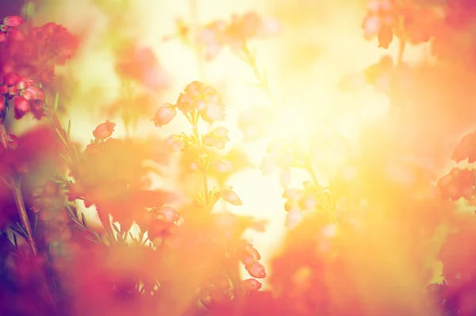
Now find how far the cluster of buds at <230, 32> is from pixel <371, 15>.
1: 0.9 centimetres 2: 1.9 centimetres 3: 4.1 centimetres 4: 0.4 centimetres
3
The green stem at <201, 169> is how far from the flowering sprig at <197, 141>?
0.9 centimetres
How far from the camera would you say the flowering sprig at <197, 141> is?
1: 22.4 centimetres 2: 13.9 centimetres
2
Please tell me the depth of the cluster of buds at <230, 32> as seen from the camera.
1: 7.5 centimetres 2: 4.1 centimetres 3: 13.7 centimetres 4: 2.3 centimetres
3
